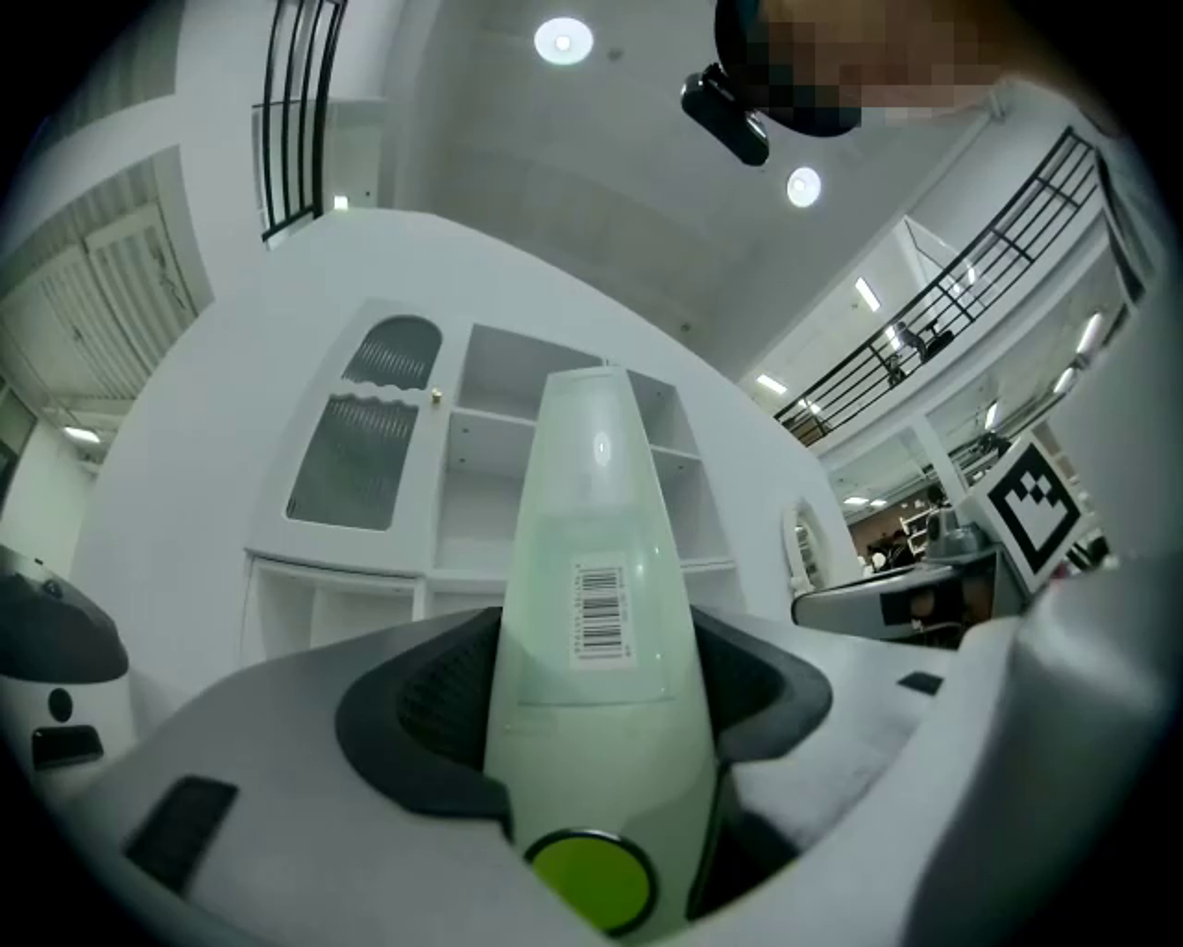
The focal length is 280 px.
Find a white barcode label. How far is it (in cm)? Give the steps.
Location: (601, 629)
Edge pixels: (573, 613), (629, 613)
Size in the image = 629 - 573 = 56 px
True size ~ 1.5 cm
Distance from the camera = focal length * true size / size in the image = 280 * 1.5 / 56 = 7.5 cm
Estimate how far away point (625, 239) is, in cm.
360.5
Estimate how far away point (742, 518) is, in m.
1.152
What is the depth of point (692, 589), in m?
0.776
